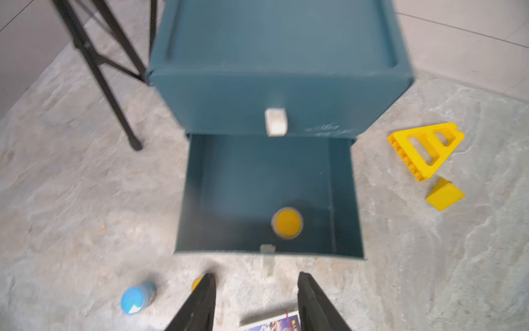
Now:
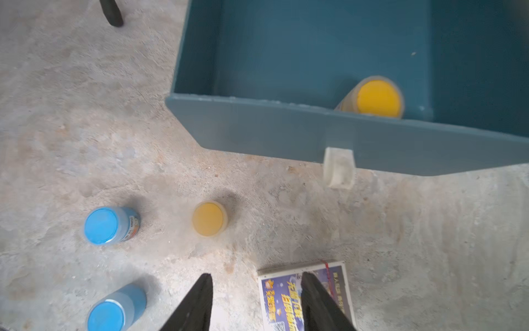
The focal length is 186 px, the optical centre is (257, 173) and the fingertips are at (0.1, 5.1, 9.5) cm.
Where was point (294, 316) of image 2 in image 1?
out of view
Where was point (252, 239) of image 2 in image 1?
[235, 297]
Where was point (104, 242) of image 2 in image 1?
[133, 312]
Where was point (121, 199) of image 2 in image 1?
[142, 276]
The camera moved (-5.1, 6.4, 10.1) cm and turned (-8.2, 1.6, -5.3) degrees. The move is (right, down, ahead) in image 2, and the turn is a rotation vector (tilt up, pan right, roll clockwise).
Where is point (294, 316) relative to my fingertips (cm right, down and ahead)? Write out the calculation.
In image 1: out of view, so can't triangulate
Depth by eye ~ 17.8 cm
Right of the camera ~ 3.6 cm
Down from the camera ~ 12.8 cm
Offset = (right, down, depth) - fingertips = (3.6, 12.8, 17.8) - (0.1, 5.1, 9.5) = (3.5, 7.7, 8.3) cm
Would closing now pinch that exact spot? no
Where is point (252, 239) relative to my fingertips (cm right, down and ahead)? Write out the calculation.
In image 1: (235, 297)
Lens distortion: small
Without the rotation = (235, 297) rotated by (8.2, -1.6, 5.3) degrees = (222, 260)
Shift in x = 222 - 252 = -30 px
Pixels from centre = 222 - 257 = -35 px
Depth = (focal length * move right - pixels from centre * move ahead) / shift = (186 * (-5.1) - (-35) * 10.1) / (-30) = (-948.6 - (-353.5)) / (-30) = -595.1 / (-30) = 19.8 cm
Right of the camera ~ -0.5 cm
Down from the camera ~ 6.5 cm
Offset = (right, down, depth) - fingertips = (-0.5, 6.5, 19.8) - (0.1, 5.1, 9.5) = (-0.6, 1.4, 10.3) cm
Would closing now pinch that exact spot? no
